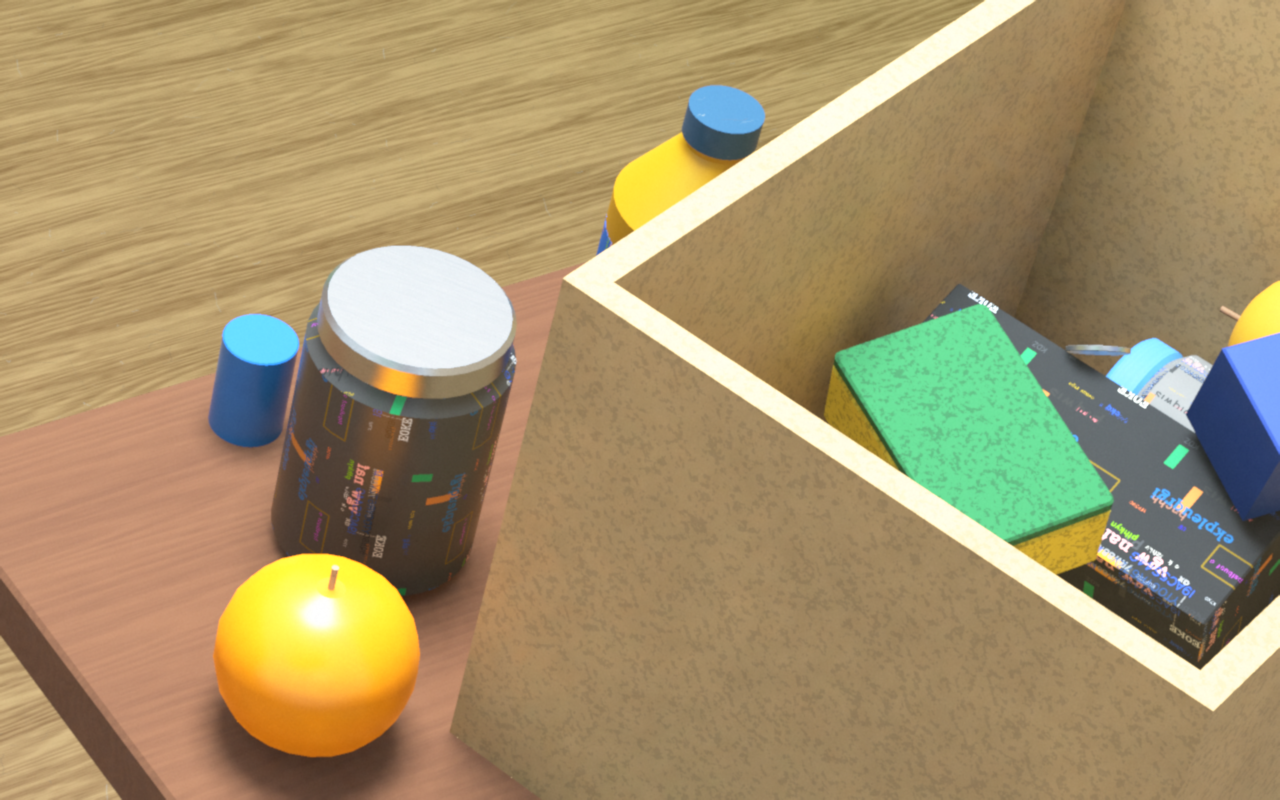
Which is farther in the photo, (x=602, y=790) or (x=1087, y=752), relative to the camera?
(x=602, y=790)

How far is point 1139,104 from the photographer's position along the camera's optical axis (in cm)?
153.9

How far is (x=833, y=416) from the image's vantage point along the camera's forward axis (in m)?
1.41

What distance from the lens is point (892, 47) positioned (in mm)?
3129

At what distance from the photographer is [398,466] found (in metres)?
1.38

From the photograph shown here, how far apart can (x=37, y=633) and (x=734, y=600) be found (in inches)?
11.18

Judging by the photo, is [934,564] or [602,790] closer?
[934,564]

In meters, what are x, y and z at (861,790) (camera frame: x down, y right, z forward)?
(0.131, 0.075, 1.269)

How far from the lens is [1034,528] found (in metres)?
1.35

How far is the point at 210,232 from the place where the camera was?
9.078 ft

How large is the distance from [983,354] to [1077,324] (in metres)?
0.22

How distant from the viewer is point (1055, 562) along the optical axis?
1376mm

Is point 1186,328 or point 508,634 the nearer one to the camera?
point 508,634

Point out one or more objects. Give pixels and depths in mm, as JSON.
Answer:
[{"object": "cylinder", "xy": [253, 380], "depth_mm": 1461}, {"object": "jar", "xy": [396, 415], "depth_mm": 1368}]

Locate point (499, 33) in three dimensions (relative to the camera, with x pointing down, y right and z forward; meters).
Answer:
(-0.294, -0.113, 3.029)

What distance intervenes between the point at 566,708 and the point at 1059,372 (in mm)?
241

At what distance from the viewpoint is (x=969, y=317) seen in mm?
1407

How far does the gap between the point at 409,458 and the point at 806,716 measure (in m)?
0.20
